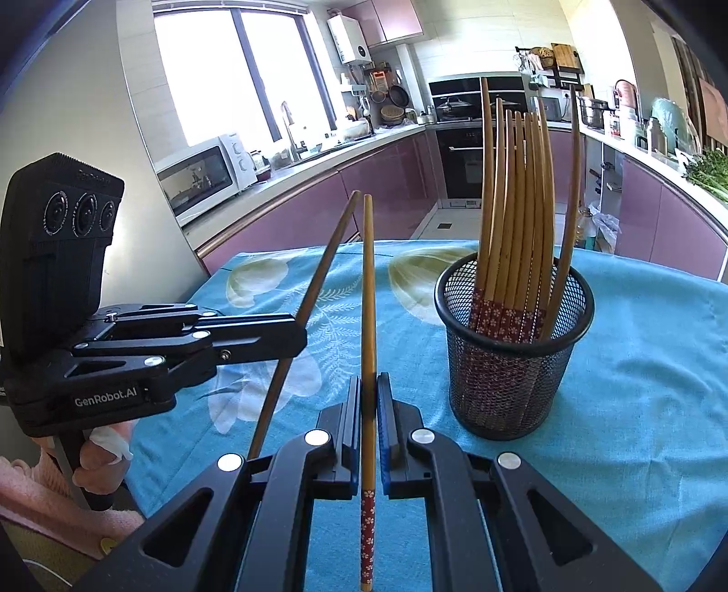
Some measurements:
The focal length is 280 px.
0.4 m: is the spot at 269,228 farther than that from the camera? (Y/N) Y.
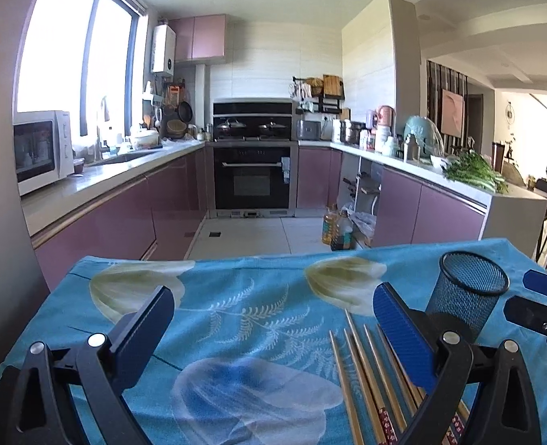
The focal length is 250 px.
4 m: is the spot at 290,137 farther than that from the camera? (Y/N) N.
